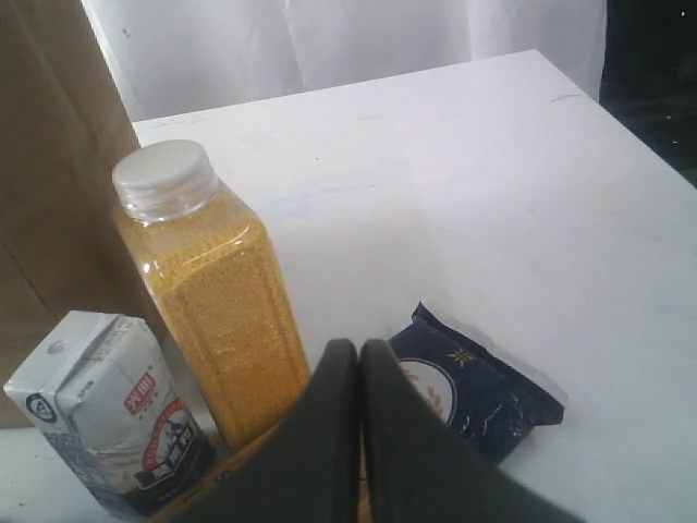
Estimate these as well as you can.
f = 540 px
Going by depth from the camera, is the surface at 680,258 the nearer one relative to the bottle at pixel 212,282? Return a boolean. false
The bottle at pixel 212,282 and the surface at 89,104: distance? roughly 14.6 centimetres
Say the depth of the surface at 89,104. roughly 29.7 centimetres
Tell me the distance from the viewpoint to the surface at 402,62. roughly 76.8 centimetres
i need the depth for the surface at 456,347 roughly 28.6 centimetres
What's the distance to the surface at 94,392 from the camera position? roughly 21.1 centimetres
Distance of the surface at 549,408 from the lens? roughly 25.4 centimetres
